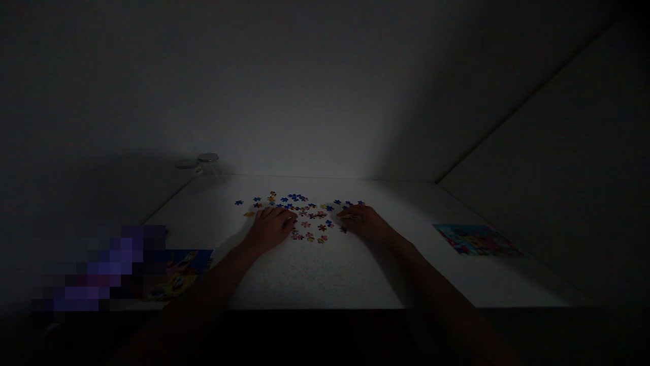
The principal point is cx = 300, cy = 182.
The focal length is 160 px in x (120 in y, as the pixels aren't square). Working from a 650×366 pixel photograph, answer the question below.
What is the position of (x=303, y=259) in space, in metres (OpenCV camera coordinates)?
(0.006, 0.210, 0.325)

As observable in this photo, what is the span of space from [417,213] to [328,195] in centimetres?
26.5

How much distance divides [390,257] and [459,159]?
487 millimetres

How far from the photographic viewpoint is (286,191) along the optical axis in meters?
0.507

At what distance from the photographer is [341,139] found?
0.484 meters

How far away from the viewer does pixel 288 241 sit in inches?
14.10

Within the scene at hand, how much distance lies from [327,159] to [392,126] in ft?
0.756

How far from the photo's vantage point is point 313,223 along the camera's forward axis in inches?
15.98

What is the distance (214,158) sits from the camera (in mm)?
463

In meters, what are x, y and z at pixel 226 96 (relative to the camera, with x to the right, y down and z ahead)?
(-0.217, -0.336, 0.466)

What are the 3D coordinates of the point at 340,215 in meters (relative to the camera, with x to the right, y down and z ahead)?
(0.109, 0.116, 0.425)

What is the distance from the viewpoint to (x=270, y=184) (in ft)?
1.670

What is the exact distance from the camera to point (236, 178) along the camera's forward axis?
51.3 cm

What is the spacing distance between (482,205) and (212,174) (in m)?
1.065

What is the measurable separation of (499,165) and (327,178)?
765mm

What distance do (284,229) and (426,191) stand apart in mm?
504

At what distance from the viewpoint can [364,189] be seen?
50.8 cm

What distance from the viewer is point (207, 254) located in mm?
319
